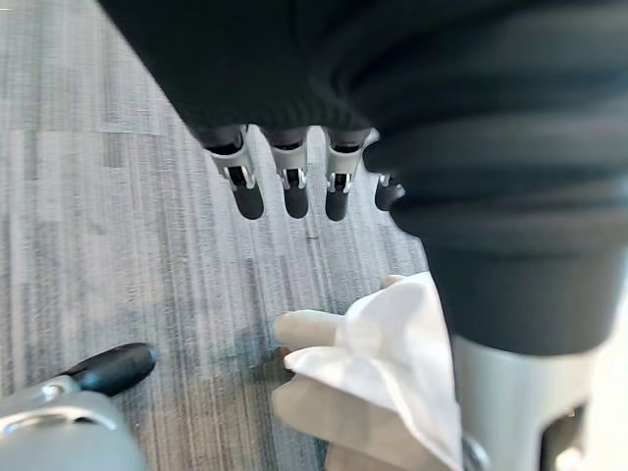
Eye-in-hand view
Ranking the point at (175, 243) and the point at (474, 93) by depth, the farther comes out as the point at (175, 243).
Ranking the point at (448, 254) and the point at (370, 277) by depth, the farther comes out as the point at (370, 277).
Ranking the point at (324, 94) and the point at (561, 105) by depth, the farther comes out as the point at (324, 94).
